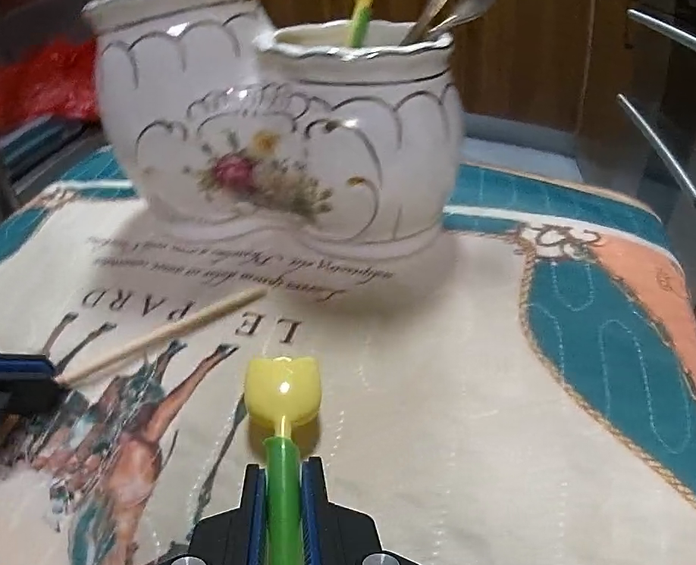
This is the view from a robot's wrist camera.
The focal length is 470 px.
[INFO] the yellow tulip-shaped spoon depth from viewpoint: 13.5 centimetres.
[INFO] distance the point at (140,549) to the point at (603,260): 23.7 centimetres.
[INFO] the printed cloth near (512,393) camera range: 15.7 centimetres.
[INFO] white double ceramic holder pixel: (285,128)
